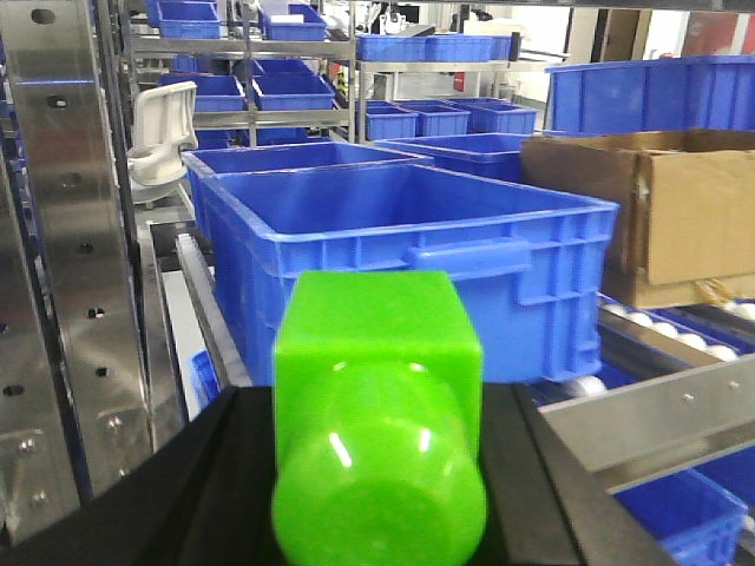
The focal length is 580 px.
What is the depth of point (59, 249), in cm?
39.7
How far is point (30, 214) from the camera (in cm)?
40.5
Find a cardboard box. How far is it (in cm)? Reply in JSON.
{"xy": [696, 201], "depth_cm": 63.2}
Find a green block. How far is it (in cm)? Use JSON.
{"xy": [378, 355], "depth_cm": 9.0}
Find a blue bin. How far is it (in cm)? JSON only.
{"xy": [519, 296], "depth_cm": 54.1}
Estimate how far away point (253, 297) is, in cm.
51.6
